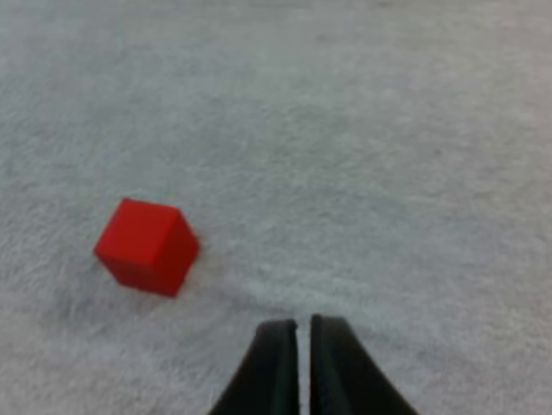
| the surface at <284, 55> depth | 0.481 m |
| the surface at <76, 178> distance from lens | 0.449 m |
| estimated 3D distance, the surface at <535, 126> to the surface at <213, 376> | 0.228 m |
